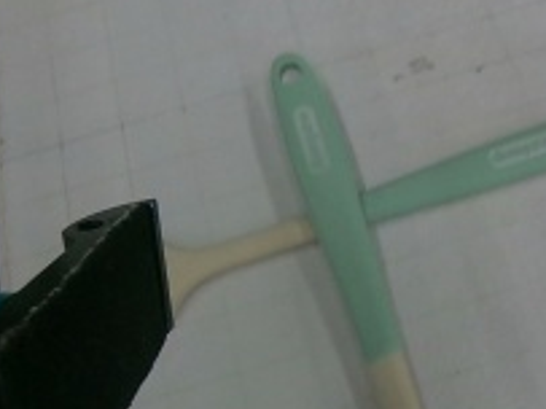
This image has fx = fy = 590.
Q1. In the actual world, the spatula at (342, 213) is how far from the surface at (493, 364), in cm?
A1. 6.6

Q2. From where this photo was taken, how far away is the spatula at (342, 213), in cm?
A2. 18.6

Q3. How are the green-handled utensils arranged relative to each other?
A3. Crossed over each other

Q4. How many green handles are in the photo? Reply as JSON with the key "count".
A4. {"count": 2}

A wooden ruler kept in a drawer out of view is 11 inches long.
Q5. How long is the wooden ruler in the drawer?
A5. The wooden ruler is 11 inches long.

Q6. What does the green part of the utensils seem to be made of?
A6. It seems to be made of plastic or silicone.

